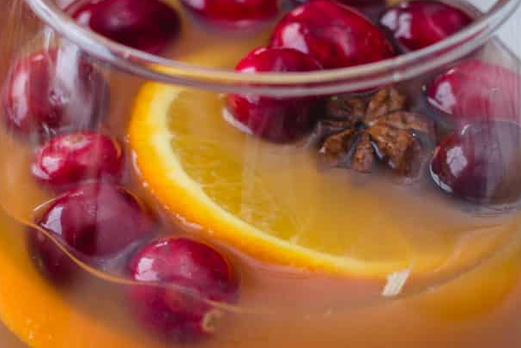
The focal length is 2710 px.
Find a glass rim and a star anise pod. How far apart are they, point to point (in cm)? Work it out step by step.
Glass rim: at (275, 79), depth ≈ 37.0 cm
Star anise pod: at (374, 132), depth ≈ 39.2 cm
Offset in the image plane ≈ 1.6 cm
Depth offset = 39.2 − 37.0 = 2.2 cm
Straight-line distance = √(offset in the image plane² + depth offset²) = √(1.6² + 2.2²) = 2.7 cm
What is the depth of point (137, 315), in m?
0.39
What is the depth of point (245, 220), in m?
0.39
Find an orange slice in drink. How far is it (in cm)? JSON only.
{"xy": [294, 198], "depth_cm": 38.9}
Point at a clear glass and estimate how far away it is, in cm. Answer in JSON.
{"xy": [330, 265], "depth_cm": 38.6}
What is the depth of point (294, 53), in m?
0.41
